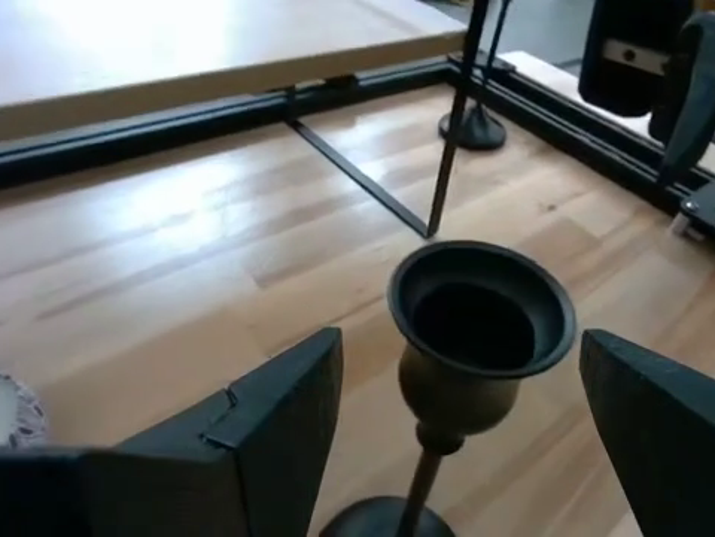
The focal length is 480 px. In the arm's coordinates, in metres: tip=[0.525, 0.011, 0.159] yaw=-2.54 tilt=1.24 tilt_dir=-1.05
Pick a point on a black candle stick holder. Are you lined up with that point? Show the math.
Black candle stick holder: pixel (481, 308)
Where the gripper would land if it went straight down: (461, 356)
Gap right in the picture ≈ 0.002 m
Gap up in the picture ≈ 0.005 m
Picture right, in the arm's axes = (cos(yaw), sin(yaw)) = (cos(-2.54), sin(-2.54)) = (-0.824, -0.566)
Picture up, in the arm's axes = (-sin(yaw), cos(yaw)) = (0.566, -0.824)
Move = gap right · picture right + gap up · picture up = 0.002 · (-0.824, -0.566) + 0.005 · (0.566, -0.824) = (0.001, -0.005) m
Goal = tip + move = (0.525, 0.011) + (0.001, -0.005) = (0.526, 0.006) m
Length of the move = √(0.001² + (-0.005)²) = 0.005 m
Lined up (within 0.02 m)? 0.005 < 0.02, so yes
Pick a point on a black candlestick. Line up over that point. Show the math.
Black candlestick: pixel (481, 136)
Where the gripper would land if it went straight down: (461, 356)
Gap right in the picture ≈ 0.074 m
Gap up in the picture ≈ 0.370 m
Picture right, in the arm's axes = (cos(yaw), sin(yaw)) = (cos(-2.54), sin(-2.54)) = (-0.824, -0.566)
Picture up, in the arm's axes = (-sin(yaw), cos(yaw)) = (0.566, -0.824)
Move = gap right · picture right + gap up · picture up = 0.074 · (-0.824, -0.566) + 0.370 · (0.566, -0.824) = (0.148, -0.347) m
Goal = tip + move = (0.525, 0.011) + (0.148, -0.347) = (0.673, -0.336) m
Length of the move = √(0.148² + (-0.347)²) = 0.377 m
Lined up to begin with (within 0.02 m)? 0.377 ≥ 0.02, so no
